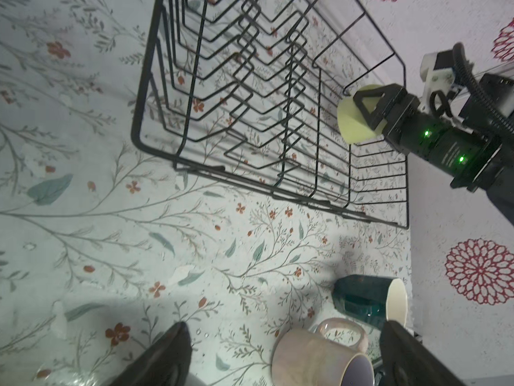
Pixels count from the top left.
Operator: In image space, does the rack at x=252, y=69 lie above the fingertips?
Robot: yes
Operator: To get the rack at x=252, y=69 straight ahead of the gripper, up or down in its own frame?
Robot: up
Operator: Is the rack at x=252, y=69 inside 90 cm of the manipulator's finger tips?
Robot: yes
